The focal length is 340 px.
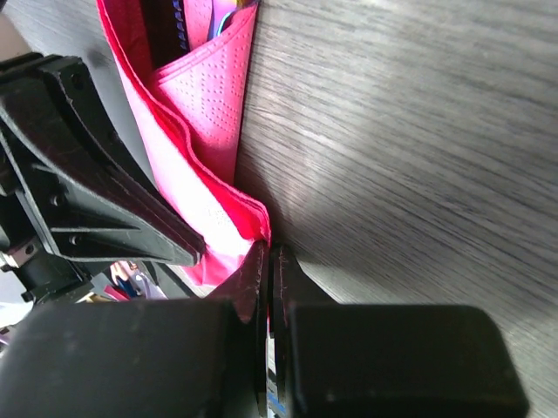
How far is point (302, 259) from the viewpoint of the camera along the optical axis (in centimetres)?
14.4

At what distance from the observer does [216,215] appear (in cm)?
14.4

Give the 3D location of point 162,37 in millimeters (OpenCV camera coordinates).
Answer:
(-38, -55, 109)

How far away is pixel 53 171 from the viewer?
0.164 metres

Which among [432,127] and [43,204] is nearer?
[432,127]

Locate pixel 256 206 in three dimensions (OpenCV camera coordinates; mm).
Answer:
(-9, -1, 132)

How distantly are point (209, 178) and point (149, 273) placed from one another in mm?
403

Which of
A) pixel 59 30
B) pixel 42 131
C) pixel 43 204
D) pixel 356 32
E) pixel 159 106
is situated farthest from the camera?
pixel 59 30

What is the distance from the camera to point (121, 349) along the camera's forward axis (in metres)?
0.032

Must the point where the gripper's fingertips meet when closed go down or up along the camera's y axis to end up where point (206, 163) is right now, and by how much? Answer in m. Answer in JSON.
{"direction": "up", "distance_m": 0.034}

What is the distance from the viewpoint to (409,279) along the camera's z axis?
0.335 feet

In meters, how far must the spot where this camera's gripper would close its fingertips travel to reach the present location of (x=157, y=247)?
0.077

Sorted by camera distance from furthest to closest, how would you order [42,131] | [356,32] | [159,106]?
[42,131]
[159,106]
[356,32]

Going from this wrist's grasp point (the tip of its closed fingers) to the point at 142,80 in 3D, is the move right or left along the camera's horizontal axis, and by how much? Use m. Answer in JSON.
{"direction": "left", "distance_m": 0.040}

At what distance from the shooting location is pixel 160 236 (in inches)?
7.02

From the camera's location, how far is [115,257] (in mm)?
196

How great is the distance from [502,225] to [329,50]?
0.174 ft

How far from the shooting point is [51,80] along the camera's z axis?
16.0 cm

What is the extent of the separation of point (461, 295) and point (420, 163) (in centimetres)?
4.0

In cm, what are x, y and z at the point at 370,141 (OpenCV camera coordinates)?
(2.2, -1.6, 8.3)

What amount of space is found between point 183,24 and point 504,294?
0.371 feet

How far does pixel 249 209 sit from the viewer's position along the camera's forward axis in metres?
0.133

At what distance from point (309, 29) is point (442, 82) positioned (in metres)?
0.032

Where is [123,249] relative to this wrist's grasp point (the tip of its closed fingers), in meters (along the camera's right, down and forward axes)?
(-0.089, 0.006, 0.049)

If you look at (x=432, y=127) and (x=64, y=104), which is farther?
(x=64, y=104)

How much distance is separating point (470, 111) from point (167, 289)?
1.571 ft
